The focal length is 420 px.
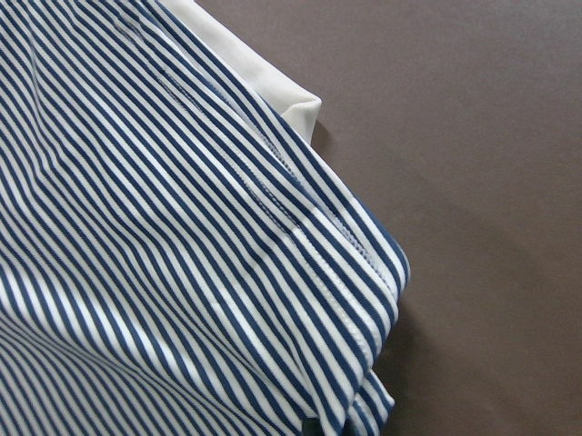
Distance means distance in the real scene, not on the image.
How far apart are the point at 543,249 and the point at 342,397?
0.385 feet

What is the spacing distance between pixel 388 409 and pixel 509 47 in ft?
0.636

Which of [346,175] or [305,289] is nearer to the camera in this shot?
[305,289]

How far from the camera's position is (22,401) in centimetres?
22.1

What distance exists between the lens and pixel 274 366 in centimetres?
19.4

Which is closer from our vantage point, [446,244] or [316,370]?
[316,370]

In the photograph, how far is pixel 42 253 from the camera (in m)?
0.235

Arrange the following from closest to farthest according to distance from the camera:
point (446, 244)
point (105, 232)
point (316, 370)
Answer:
point (316, 370), point (446, 244), point (105, 232)

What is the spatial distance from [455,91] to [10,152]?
261 mm

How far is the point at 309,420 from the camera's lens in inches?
7.37

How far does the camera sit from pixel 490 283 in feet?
0.656

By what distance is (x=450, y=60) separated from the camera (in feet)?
0.749

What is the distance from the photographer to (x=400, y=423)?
0.193 meters

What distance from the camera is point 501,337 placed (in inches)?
7.63

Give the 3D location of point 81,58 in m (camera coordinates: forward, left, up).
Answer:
(0.258, 0.130, 0.097)

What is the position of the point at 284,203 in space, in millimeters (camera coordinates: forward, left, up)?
(210, 4, 6)

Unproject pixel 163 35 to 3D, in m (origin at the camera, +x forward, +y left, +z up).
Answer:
(0.249, 0.076, 0.107)

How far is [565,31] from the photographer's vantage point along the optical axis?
0.724 feet

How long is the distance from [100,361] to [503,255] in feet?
0.677

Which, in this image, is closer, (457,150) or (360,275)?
(360,275)

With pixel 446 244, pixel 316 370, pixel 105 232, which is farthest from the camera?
pixel 105 232

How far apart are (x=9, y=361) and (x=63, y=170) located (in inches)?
4.25

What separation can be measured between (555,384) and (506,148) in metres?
0.113
